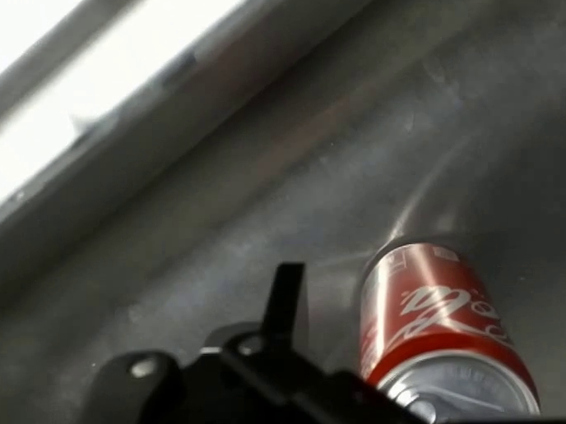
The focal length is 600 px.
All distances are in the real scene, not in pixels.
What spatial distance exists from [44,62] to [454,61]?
6.96 inches

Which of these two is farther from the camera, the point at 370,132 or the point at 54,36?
the point at 370,132

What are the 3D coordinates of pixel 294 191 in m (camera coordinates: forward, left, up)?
(0.270, -0.005, 0.009)

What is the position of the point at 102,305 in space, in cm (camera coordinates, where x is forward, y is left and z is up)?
(27.4, 7.8, -4.1)

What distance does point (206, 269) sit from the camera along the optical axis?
0.28m

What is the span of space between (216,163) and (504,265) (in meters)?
0.14

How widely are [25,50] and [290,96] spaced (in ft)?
0.50

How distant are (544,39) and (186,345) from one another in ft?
0.68

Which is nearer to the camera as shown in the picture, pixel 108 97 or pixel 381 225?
pixel 108 97

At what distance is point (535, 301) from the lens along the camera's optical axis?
269mm

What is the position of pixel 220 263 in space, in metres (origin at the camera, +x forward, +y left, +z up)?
(0.278, 0.028, -0.023)

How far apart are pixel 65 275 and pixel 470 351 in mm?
172

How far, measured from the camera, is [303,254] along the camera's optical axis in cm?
27.5

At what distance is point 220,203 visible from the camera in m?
0.27

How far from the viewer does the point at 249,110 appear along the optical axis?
0.26m

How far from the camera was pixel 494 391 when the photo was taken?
0.17 meters

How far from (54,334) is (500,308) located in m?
0.20

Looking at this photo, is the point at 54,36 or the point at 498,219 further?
the point at 498,219

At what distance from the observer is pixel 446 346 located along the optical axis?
0.17 metres

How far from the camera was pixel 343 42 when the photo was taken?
248mm

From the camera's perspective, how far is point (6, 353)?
259mm
